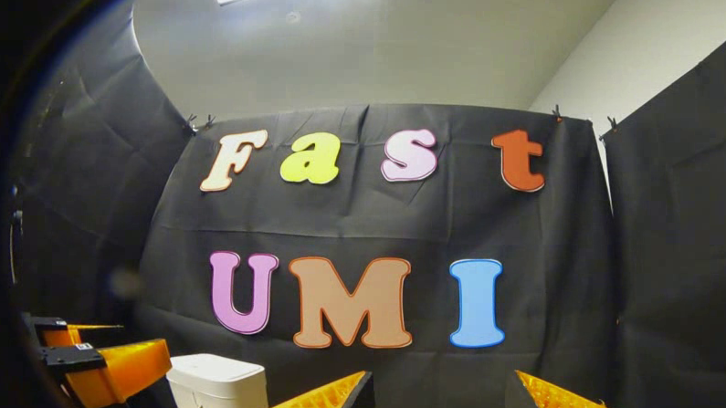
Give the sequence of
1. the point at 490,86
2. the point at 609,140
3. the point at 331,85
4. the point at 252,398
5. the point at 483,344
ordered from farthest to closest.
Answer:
the point at 331,85
the point at 490,86
the point at 609,140
the point at 483,344
the point at 252,398

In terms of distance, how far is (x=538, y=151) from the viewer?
918mm

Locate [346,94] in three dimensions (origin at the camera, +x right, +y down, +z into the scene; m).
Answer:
(-0.181, -1.025, 2.342)

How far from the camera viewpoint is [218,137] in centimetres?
131.7

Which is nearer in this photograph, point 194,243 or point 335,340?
point 335,340

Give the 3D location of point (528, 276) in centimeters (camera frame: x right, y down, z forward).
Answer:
(47.0, 22.2, 74.2)

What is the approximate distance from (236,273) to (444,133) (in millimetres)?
900

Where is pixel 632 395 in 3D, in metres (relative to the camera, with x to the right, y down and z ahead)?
(0.768, 0.609, 0.428)

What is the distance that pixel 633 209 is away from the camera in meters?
0.679

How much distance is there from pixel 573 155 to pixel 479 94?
4.895 ft

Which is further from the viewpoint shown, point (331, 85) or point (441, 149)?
point (331, 85)

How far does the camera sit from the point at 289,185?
3.509 feet

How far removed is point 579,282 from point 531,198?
13.42 inches

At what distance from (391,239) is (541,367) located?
0.619 m

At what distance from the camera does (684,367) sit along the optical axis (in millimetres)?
302

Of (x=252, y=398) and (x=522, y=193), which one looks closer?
(x=252, y=398)

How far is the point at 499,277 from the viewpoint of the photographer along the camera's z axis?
30.27 inches

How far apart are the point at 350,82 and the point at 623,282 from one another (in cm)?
228.0

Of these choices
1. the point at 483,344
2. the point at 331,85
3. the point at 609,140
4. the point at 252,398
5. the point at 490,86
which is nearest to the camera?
the point at 252,398

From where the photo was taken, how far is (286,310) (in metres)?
0.856

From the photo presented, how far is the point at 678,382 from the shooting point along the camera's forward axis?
293 mm

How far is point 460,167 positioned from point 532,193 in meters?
0.254

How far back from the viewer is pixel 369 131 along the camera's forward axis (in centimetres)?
113.1
